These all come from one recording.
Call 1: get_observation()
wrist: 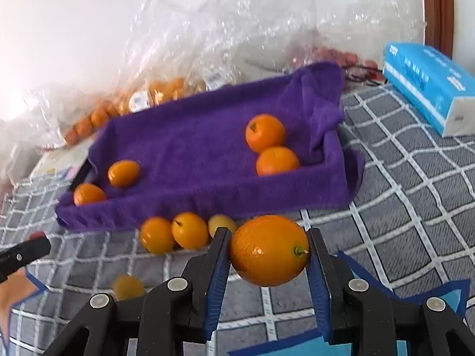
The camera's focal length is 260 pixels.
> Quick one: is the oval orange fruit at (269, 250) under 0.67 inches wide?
Nope.
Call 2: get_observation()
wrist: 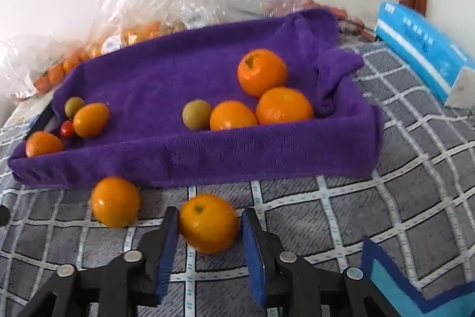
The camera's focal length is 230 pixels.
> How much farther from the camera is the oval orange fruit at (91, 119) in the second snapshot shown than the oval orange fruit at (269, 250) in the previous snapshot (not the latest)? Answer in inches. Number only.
3.7
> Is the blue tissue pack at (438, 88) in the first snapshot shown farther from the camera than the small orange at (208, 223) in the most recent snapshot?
Yep.
